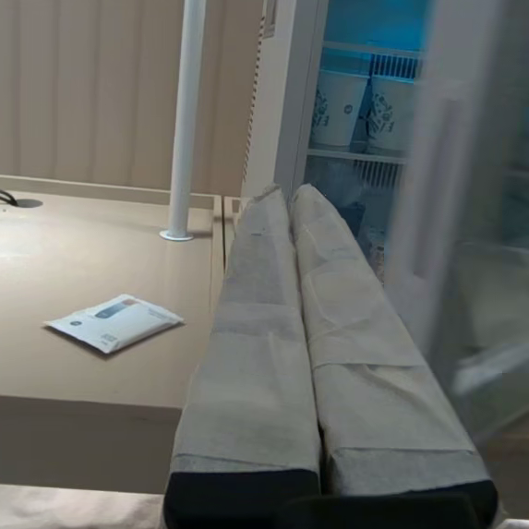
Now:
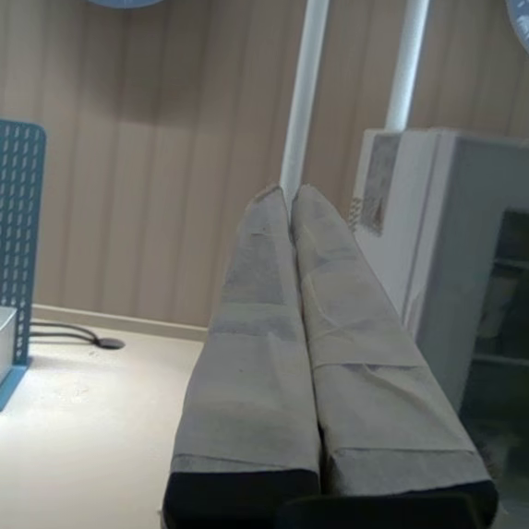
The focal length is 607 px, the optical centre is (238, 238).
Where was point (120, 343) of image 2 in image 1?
[37, 203]
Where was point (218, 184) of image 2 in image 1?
[132, 30]
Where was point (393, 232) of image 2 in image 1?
[281, 21]
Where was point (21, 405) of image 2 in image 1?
out of view
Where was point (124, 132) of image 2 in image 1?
out of view
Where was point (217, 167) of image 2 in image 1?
[130, 11]
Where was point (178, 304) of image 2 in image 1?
[101, 164]
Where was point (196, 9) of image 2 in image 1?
out of view
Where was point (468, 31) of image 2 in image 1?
out of view
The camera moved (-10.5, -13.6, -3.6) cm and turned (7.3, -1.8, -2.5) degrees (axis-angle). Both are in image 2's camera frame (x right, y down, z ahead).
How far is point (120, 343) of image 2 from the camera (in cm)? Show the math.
In image 1: (37, 203)
Lens distortion: small
Without the rotation = (37, 203) rotated by (-7.3, 1.8, 2.5) degrees = (58, 272)
Shift in y = 272 - 343 = -71 px
Pixels from centre = 272 - 238 = 34 px
Depth = (focal length * move down - pixels from centre * move ahead) / shift = (607 * (-13.6) - 34 * (-3.6)) / (-71) = (-8255.2 - (-122.4)) / (-71) = -8132.8 / (-71) = 114.5 cm
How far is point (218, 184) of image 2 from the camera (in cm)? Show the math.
In image 1: (132, 30)
Lens distortion: small
Without the rotation = (132, 30) rotated by (-7.3, 1.8, 2.5) degrees = (162, 110)
Shift in y = 110 - 184 = -74 px
Pixels from centre = 110 - 238 = -128 px
Depth = (focal length * move down - pixels from centre * move ahead) / shift = (607 * (-13.6) - (-128) * (-3.6)) / (-74) = (-8255.2 - 460.8) / (-74) = -8716 / (-74) = 117.8 cm
